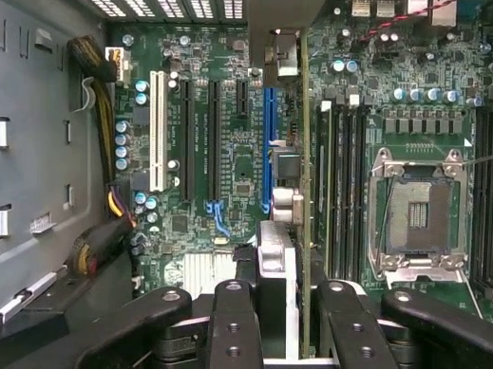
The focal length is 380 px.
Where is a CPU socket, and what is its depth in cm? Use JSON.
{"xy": [421, 233], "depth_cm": 28.7}
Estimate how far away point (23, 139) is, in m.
0.175
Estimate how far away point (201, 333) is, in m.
0.096
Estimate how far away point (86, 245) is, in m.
0.213
